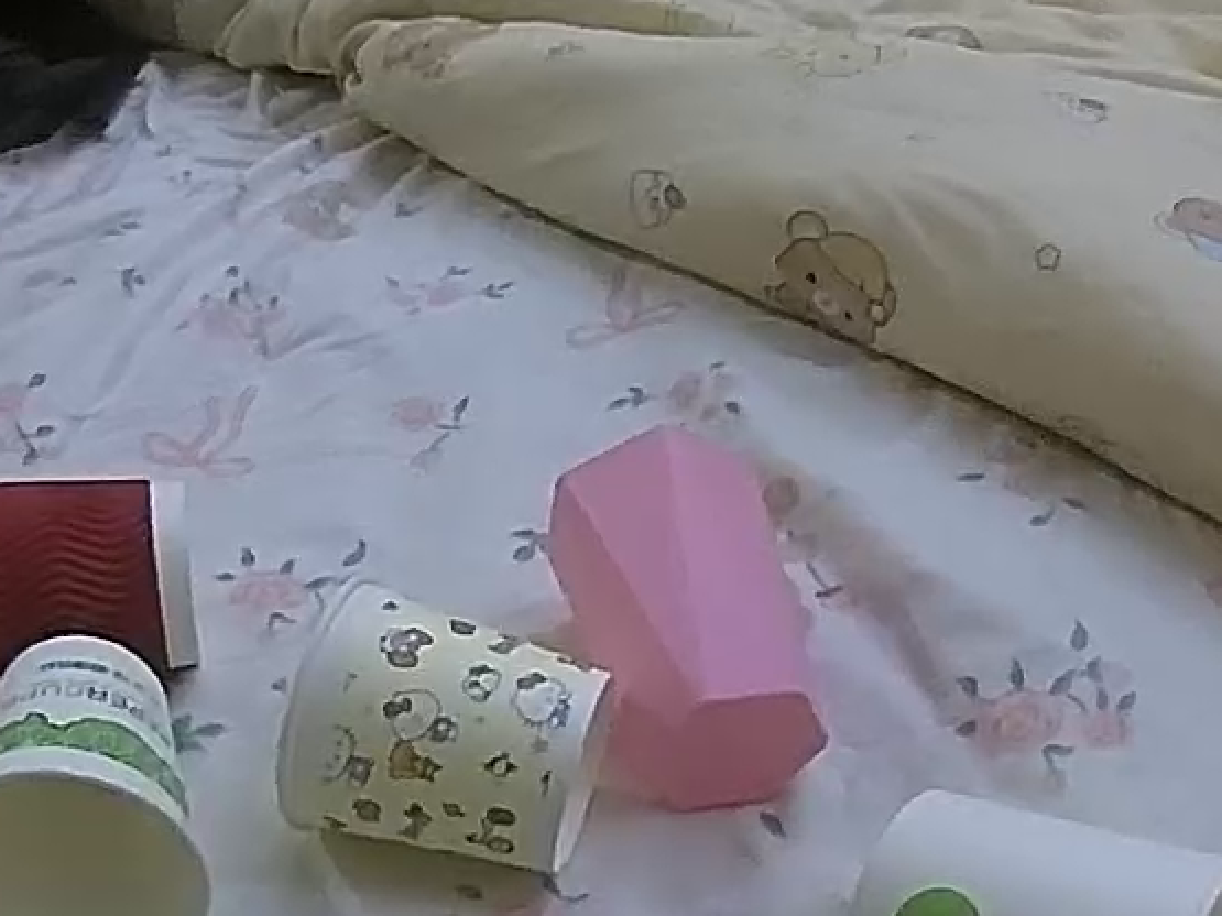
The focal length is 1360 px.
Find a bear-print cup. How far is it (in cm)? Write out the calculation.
Pixel: (441, 734)
Opposite edges: (289, 694), (592, 762)
Span in pixels = sqrt((592 - 289)^2 + (762 - 694)^2) = 311 px
Actual span: about 7.4 cm
Depth = focal length * actual span / span in pixels = 1360 * 7.4 / 311 = 32.4 cm
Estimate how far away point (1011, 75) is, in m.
0.497
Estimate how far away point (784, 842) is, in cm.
34.9
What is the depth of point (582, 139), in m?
0.570
